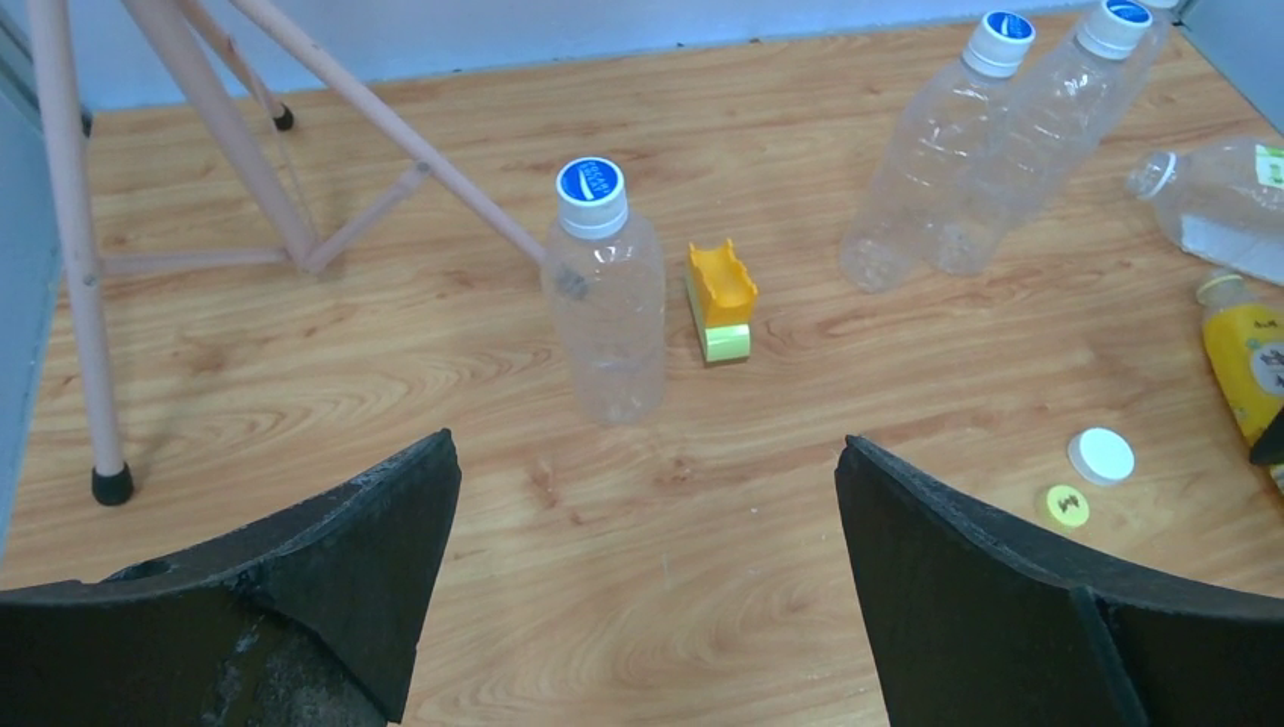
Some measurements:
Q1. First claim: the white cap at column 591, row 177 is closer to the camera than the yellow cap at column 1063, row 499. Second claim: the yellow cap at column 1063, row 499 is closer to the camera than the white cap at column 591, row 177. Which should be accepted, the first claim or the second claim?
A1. the first claim

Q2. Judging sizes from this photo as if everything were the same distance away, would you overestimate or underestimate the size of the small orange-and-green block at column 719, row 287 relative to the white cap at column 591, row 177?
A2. underestimate

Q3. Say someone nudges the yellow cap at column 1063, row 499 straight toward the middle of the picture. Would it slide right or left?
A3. left

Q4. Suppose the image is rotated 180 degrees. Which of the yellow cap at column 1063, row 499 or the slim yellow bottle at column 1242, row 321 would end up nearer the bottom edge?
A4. the slim yellow bottle

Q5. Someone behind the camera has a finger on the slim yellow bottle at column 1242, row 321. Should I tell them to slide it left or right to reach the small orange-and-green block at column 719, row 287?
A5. left

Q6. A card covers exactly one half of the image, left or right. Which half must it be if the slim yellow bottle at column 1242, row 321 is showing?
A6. left

